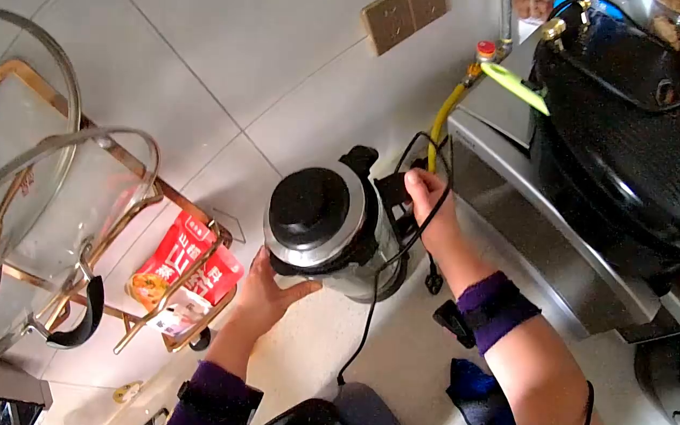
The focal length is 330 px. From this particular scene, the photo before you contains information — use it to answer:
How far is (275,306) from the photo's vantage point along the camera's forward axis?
15.42 inches

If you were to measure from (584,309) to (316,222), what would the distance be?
0.453 meters

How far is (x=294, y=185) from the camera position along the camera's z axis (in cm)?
35.9

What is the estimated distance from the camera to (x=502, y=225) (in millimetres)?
531

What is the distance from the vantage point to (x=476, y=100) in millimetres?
414

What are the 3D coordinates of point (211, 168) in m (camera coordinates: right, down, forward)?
(-0.175, -0.063, 0.429)

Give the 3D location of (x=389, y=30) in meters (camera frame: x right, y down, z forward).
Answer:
(0.073, -0.277, 0.443)

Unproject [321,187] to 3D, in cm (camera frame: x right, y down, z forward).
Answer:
(-2.0, -2.7, 35.7)

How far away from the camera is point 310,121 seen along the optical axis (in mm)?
517

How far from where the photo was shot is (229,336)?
35.5 centimetres

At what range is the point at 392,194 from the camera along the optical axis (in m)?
0.432

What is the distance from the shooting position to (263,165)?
1.564ft

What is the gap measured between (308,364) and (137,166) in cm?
46.5

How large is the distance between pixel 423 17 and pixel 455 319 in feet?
1.526

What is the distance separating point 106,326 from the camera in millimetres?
727
